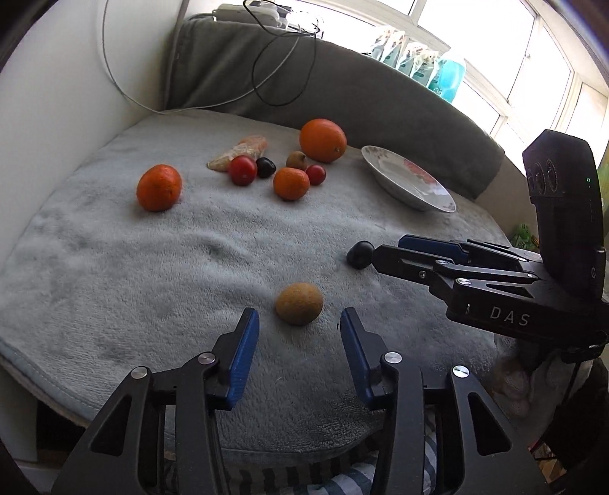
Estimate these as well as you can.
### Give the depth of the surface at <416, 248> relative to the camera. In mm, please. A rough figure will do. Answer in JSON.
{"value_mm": 174}

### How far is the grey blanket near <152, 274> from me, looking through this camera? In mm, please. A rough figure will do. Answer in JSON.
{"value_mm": 124}

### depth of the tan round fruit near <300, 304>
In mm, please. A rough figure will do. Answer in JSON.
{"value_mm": 129}

